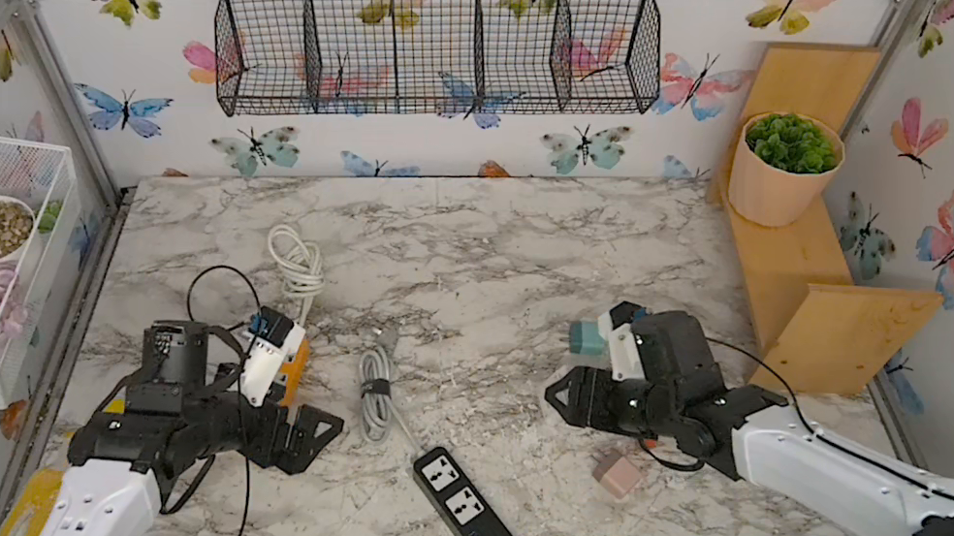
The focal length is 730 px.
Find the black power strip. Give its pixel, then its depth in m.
(466, 515), 0.860 m
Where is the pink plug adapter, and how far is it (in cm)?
(620, 479), 89.9 cm
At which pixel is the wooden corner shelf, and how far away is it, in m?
(808, 323), 0.870 m
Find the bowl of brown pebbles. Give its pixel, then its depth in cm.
(4, 228), 71.2 cm
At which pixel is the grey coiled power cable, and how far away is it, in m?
(380, 412), 0.945 m
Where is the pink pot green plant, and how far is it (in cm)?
(783, 161), 101.5 cm
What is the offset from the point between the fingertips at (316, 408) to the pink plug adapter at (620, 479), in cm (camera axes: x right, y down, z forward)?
36.1, 10.4, 8.9
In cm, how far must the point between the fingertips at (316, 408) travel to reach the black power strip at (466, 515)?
22.3
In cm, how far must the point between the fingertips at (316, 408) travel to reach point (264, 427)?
10.6
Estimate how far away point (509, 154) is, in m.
1.246
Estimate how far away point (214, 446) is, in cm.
68.0
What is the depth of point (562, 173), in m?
1.270
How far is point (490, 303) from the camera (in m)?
1.094
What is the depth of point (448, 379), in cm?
101.1
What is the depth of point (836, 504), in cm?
54.0
